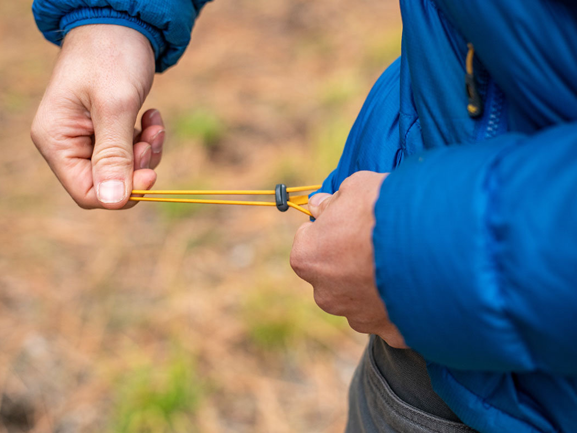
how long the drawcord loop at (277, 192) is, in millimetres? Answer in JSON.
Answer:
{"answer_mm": 110}
